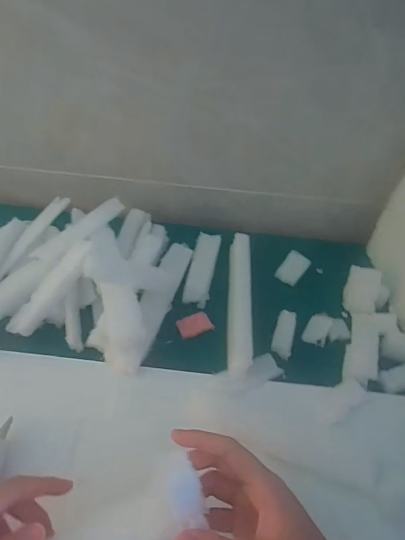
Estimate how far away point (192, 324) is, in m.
0.526
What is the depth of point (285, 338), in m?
0.514
